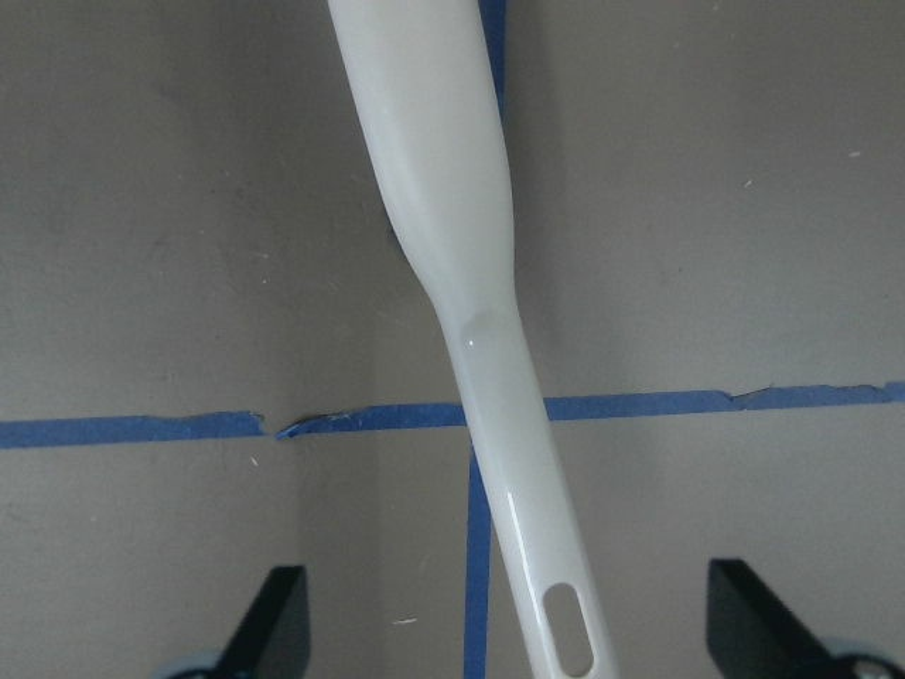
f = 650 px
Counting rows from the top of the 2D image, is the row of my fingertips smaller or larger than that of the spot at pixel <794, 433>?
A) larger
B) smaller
A)
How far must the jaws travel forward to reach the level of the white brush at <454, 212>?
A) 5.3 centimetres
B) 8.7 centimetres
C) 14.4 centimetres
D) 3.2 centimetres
D)
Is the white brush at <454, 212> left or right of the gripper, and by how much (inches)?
0.5 inches to the left
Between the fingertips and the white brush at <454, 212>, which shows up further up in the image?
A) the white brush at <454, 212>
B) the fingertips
A)
